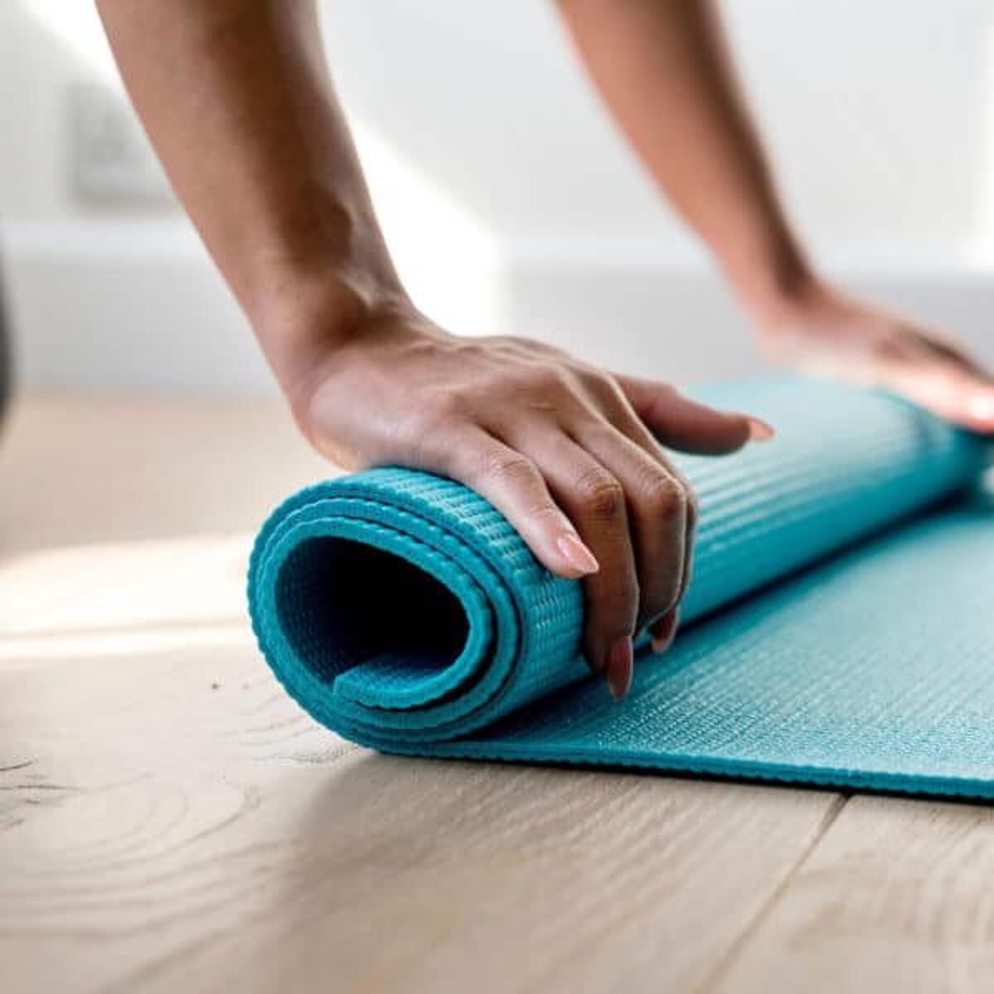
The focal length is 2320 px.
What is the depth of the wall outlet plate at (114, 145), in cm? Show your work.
Edges: (99, 84), (99, 208)
Physical span: about 16.9 cm
Span in the image = 208 - 84 = 124 px
Distance from the camera = focal length * physical span / span in the image = 2320 * 16.9 / 124 = 316.2 cm
